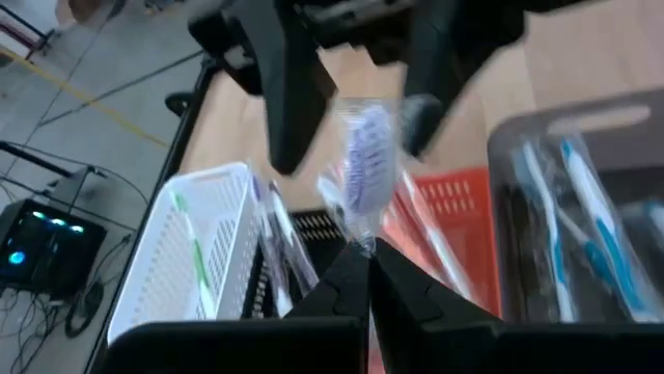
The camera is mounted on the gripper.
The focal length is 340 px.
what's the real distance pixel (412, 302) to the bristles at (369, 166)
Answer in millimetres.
approximately 46 mm
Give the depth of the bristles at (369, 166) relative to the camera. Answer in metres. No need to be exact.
approximately 0.10 m
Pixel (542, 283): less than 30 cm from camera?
yes
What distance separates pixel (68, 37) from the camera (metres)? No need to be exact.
approximately 5.22 m
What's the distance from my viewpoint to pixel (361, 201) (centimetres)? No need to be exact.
approximately 10 cm
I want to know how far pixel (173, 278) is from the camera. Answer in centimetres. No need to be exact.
approximately 40 cm
